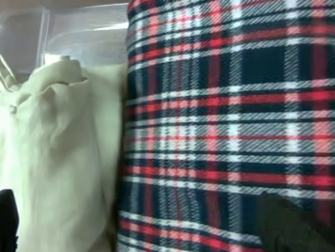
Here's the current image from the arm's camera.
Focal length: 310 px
How far does the arm still need to advance before the fingertips are even with the cream cloth @ (16, 142)? Measure in mm. Roughly is fine. Tell me briefly.

Still 81 mm.

How far does the arm still need to advance before the fingertips are even with the plaid cloth @ (251, 95)? Measure in mm. Roughly is fine. Tell me briefly.

Still 72 mm.

Is the tool tip left of the plaid cloth @ (251, 95)?

Yes

From the jaws, how far left or right is the cream cloth @ (16, 142)? Measure in mm. Roughly is fine. Answer in a sentence.

I'd say 77 mm to the left.

